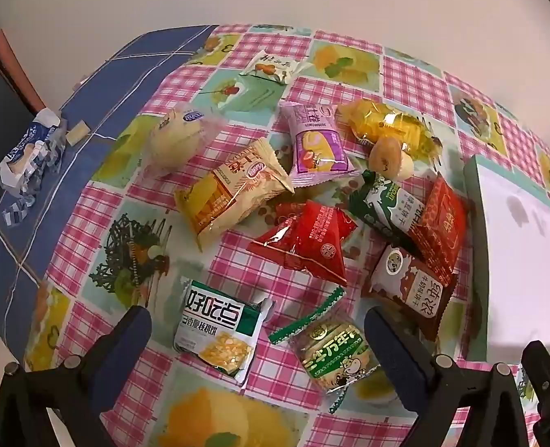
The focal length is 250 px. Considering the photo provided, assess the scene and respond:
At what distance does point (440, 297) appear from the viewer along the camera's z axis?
16.0 centimetres

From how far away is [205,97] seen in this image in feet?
0.934

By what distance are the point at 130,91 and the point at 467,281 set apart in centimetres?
50.5

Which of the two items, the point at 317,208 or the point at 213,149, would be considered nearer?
the point at 317,208

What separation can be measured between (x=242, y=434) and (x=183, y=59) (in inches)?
19.51

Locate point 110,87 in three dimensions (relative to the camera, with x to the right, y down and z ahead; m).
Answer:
(-0.283, -0.246, 0.324)

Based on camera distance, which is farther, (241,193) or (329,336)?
(241,193)

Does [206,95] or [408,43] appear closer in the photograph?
[206,95]

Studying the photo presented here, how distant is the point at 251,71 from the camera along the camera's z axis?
0.295 meters

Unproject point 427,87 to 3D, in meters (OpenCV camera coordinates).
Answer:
(0.240, -0.212, 0.295)

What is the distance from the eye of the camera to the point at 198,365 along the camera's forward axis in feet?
0.532

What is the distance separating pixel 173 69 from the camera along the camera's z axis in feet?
1.067

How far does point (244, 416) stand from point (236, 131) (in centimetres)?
26.7

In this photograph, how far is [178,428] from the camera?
0.137 m

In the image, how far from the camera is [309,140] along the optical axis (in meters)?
0.207

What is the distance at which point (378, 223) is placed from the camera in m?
0.197

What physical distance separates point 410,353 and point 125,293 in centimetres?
21.2

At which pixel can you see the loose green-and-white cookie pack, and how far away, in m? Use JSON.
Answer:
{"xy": [217, 335], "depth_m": 0.150}
